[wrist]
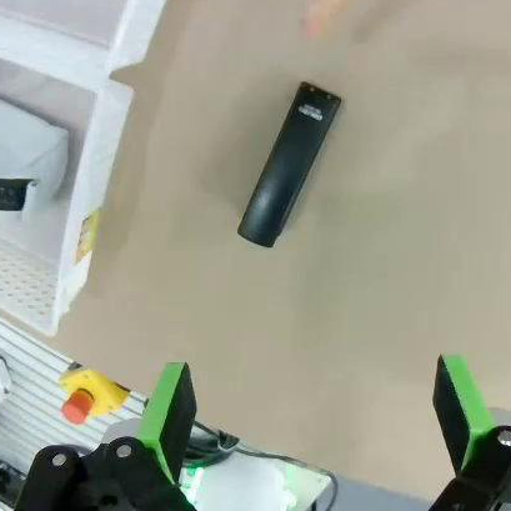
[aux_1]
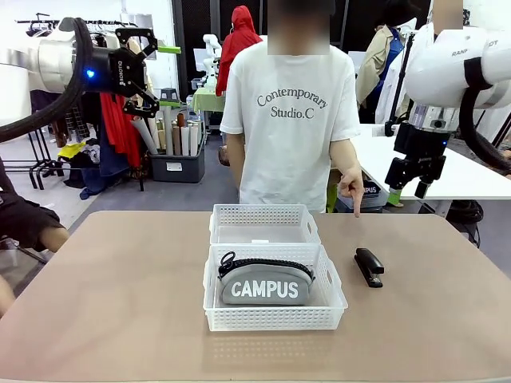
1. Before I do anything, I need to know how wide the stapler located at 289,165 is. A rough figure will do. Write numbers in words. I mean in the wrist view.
three centimetres
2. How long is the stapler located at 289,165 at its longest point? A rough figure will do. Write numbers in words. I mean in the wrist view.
twelve centimetres
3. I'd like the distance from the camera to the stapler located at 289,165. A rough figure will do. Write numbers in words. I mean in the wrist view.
thirty centimetres
